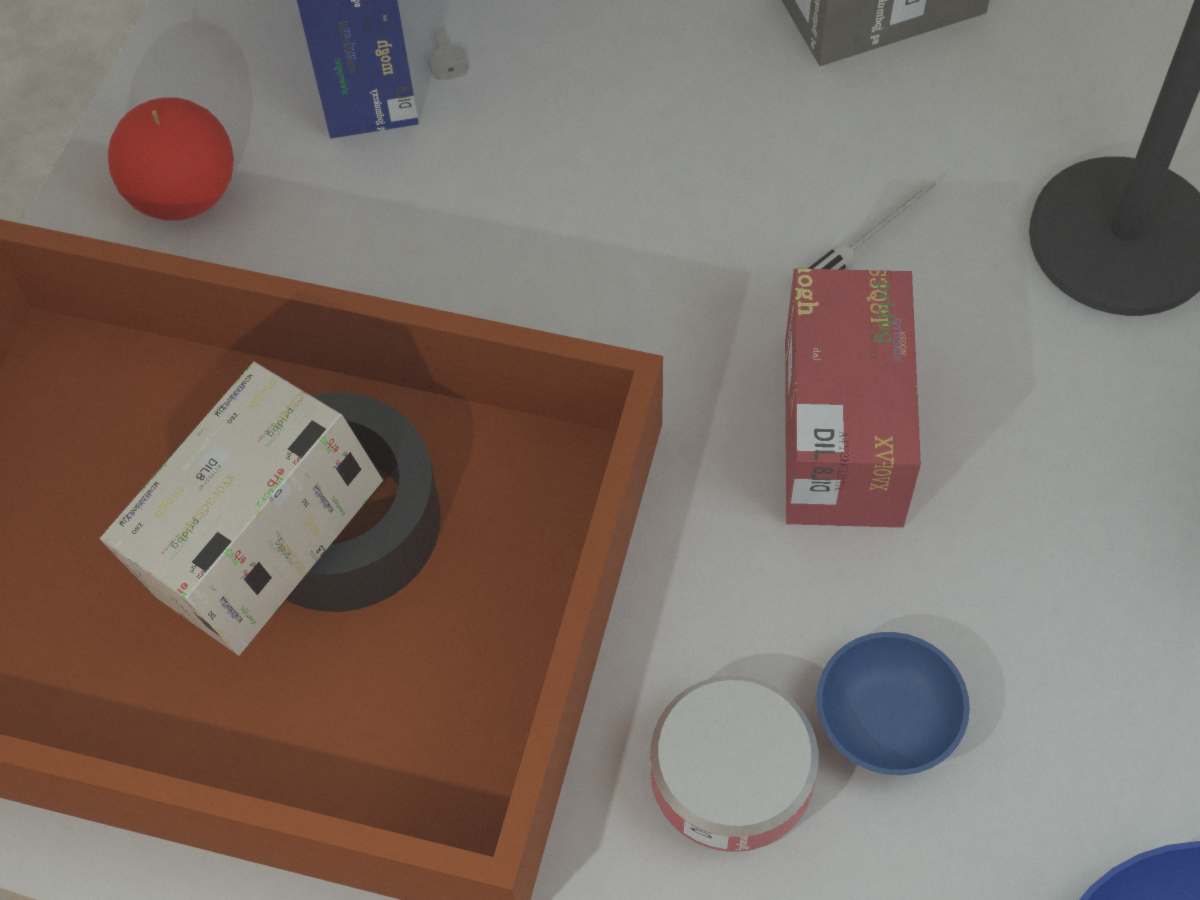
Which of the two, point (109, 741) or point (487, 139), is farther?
point (487, 139)

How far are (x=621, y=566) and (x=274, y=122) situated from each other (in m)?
0.387

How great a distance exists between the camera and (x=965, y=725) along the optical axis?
93.7 cm

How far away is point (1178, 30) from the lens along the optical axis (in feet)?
3.893

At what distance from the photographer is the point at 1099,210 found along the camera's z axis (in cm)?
110.2

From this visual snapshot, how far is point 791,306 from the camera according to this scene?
102.6cm

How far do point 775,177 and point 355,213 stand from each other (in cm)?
26.2

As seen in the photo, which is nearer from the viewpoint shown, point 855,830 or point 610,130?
point 855,830

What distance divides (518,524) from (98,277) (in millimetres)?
280

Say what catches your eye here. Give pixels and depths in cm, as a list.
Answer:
- box [244, 507]: 89.0 cm

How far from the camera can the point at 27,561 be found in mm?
1017

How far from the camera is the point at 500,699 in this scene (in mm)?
971

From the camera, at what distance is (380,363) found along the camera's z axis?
104.9 cm

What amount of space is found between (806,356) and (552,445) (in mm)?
158

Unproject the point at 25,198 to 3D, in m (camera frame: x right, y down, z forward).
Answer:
(-0.628, -0.275, 1.997)

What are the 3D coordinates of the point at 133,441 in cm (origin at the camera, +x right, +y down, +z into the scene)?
(-26.9, -0.5, 105.3)

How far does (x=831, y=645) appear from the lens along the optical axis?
98.5 centimetres

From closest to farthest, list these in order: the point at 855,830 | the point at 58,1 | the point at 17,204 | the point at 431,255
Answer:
the point at 855,830, the point at 431,255, the point at 17,204, the point at 58,1
